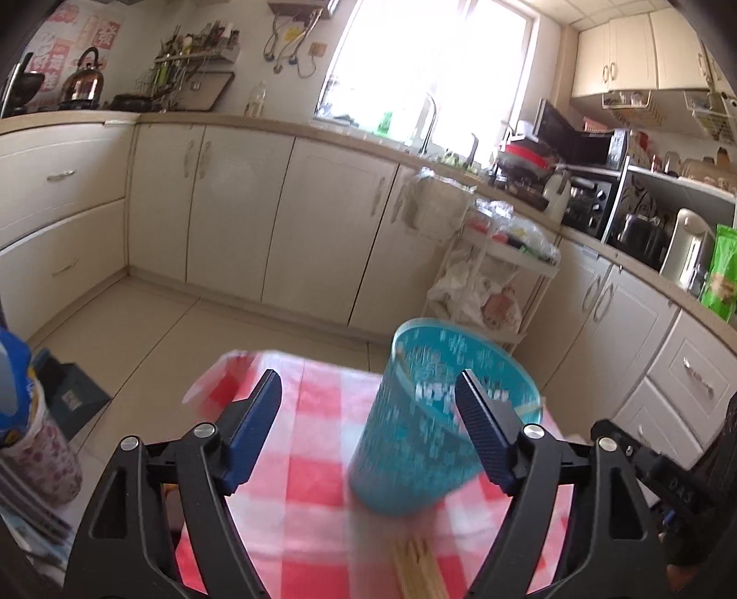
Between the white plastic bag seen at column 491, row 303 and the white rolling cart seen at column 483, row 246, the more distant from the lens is the white plastic bag.
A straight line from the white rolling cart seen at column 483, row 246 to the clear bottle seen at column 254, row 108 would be 1.259 metres long.
